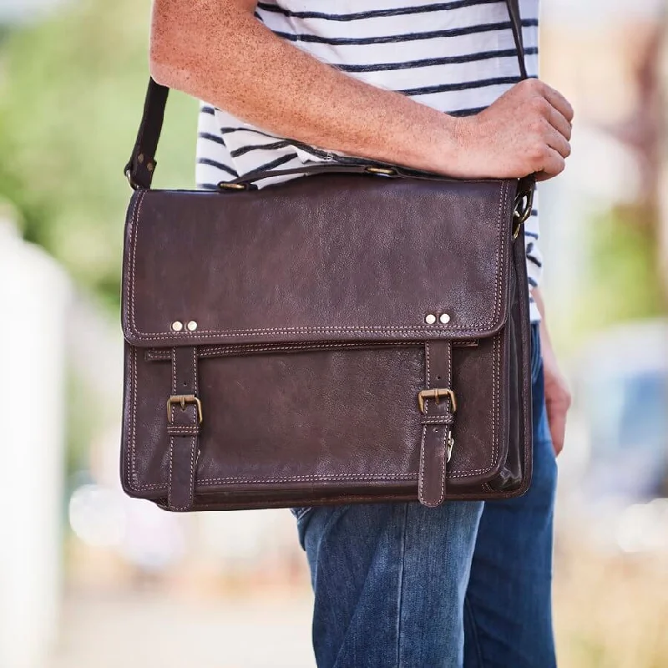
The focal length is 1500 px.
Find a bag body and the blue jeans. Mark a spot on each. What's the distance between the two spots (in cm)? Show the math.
Bag body: at (326, 343), depth: about 141.6 cm
Blue jeans: at (438, 574), depth: about 139.7 cm
Difference in the image plane: about 23.9 cm
Depth difference = 141.6 - 139.7 = 1.9 cm
Total distance = sqrt(difference in the image plane^2 + depth difference^2) = sqrt(23.9^2 + 1.9^2) = 24.0 cm
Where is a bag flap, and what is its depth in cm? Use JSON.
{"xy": [320, 261], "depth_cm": 142.3}
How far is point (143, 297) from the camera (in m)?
1.470
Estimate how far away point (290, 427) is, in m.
1.412
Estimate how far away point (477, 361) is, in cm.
140.0
